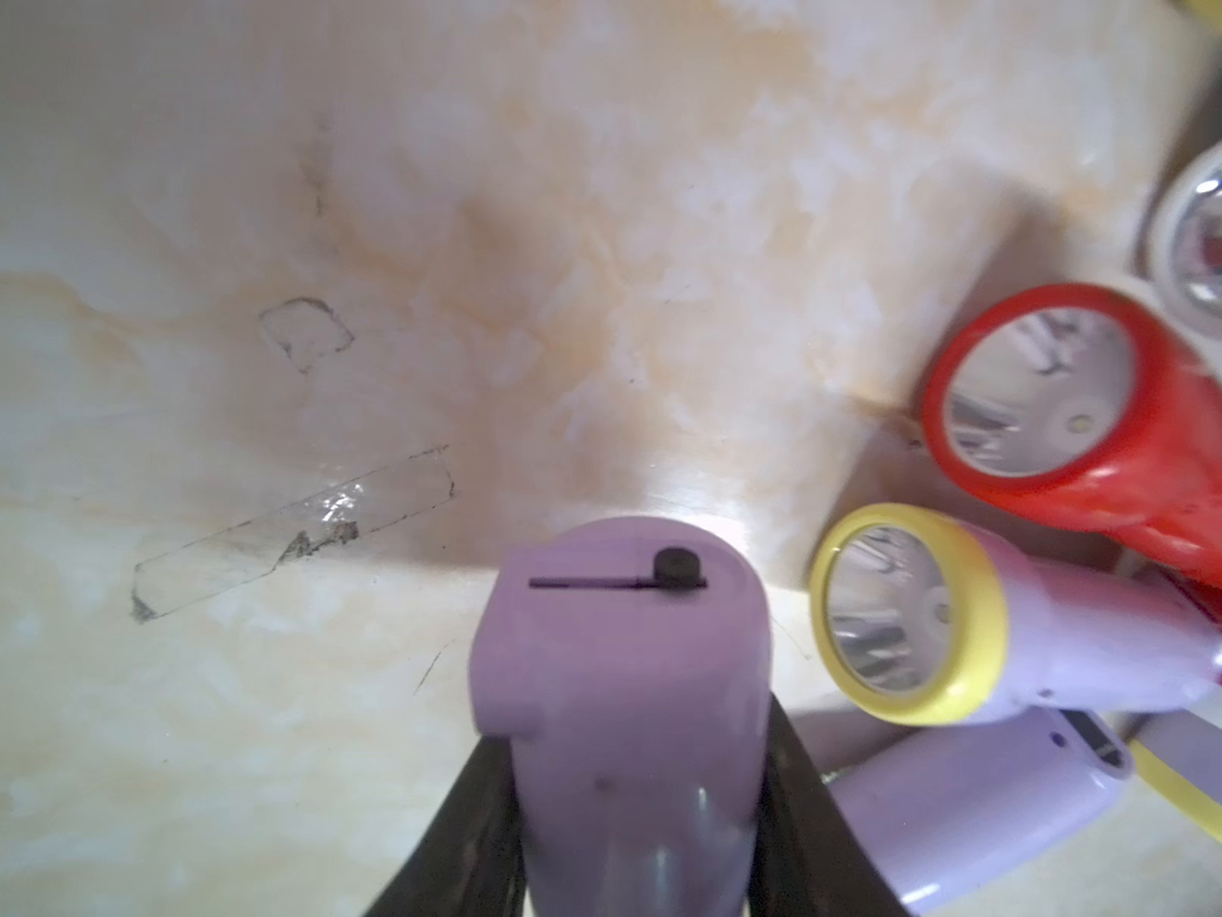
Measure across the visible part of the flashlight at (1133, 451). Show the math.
True size ≈ 3.8 cm
Endpoints: (1104, 533), (1176, 337)
Apparent size = sqrt((1176 - 1104)^2 + (533 - 337)^2) = 209 px
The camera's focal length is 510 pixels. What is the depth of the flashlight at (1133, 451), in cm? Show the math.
Depth = focal length * true size / apparent size = 510 * 3.8 / 209 = 9.3 cm
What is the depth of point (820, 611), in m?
0.134
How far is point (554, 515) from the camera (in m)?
0.119
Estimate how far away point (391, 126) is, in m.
0.087
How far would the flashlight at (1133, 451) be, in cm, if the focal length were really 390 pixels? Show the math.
Depth = focal length * true size / apparent size = 390 * 3.8 / 209 = 7.1 cm
